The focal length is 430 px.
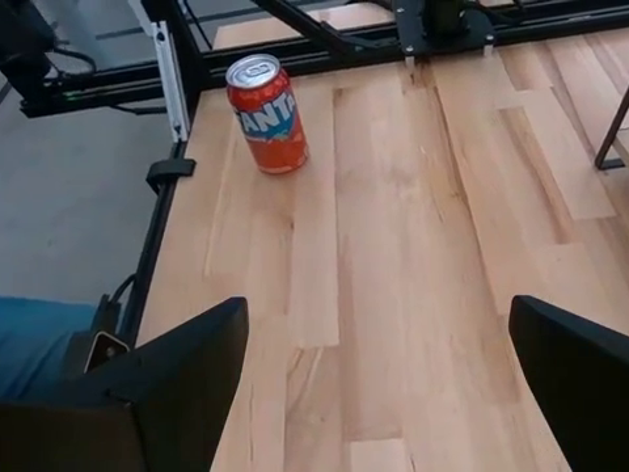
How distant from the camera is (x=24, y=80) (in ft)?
2.111

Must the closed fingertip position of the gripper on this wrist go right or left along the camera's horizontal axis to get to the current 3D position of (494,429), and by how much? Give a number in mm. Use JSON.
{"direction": "right", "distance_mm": 116}

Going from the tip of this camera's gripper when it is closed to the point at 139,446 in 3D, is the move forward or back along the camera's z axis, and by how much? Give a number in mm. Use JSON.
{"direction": "back", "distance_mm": 45}

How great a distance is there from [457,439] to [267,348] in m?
0.175

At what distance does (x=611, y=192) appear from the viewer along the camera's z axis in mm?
404

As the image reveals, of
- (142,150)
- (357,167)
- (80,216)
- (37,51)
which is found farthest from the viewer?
(142,150)

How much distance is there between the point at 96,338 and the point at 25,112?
0.502m

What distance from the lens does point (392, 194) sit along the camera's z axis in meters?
0.458

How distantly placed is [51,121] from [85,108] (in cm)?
193.3

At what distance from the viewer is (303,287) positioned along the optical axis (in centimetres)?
41.3

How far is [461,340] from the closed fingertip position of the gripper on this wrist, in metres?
0.274

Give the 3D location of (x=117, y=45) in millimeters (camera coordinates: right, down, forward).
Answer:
(-1187, -1154, 2646)

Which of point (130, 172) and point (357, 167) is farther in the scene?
point (130, 172)

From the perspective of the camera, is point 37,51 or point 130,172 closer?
point 37,51

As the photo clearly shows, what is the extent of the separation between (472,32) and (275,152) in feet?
1.079

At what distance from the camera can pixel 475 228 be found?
0.412m

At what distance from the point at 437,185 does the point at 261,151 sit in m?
0.196

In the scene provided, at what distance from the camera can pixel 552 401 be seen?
86 millimetres

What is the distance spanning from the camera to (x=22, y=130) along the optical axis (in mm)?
2292

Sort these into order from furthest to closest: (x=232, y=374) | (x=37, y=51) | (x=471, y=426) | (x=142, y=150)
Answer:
1. (x=142, y=150)
2. (x=37, y=51)
3. (x=471, y=426)
4. (x=232, y=374)

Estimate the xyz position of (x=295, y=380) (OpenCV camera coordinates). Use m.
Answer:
(-0.015, 0.123, 0.361)

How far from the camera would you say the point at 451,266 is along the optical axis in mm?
393

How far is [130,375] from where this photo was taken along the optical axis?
67 millimetres

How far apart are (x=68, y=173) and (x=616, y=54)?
6.888 ft

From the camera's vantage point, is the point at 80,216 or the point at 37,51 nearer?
the point at 37,51

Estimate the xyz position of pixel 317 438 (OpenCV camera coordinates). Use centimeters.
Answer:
(0.3, 15.8, 33.0)

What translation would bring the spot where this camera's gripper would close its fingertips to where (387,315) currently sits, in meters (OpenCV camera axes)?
(0.047, 0.052, 0.270)
